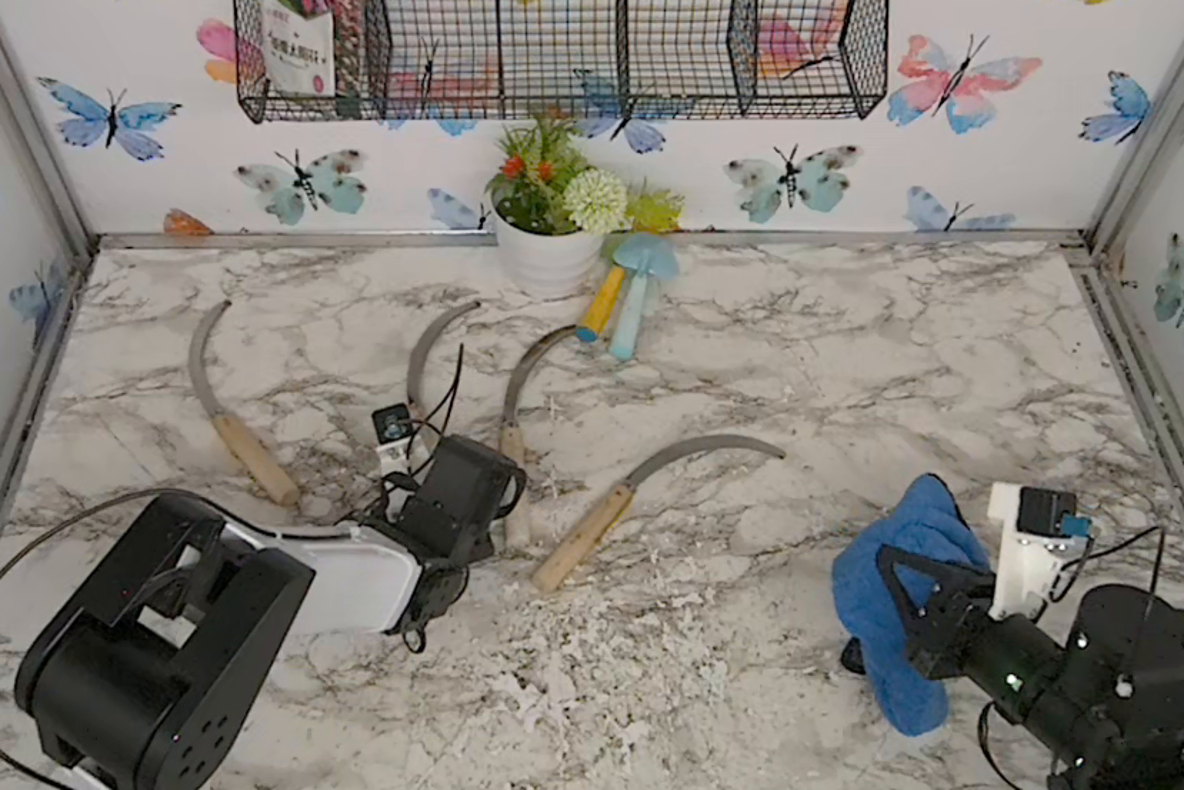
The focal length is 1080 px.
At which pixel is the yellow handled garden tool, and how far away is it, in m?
(603, 300), 1.152 m
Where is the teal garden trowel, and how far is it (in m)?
(646, 253), 1.191 m
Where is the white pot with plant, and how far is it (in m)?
(554, 213), 1.075 m
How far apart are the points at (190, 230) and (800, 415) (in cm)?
72.7
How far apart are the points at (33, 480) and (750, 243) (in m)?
0.797
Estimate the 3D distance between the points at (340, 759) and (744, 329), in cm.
59.0
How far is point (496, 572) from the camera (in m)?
0.970
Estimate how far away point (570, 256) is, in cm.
112.3
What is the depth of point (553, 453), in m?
1.055
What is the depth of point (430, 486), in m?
0.789
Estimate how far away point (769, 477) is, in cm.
103.5
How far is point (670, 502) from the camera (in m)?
1.016
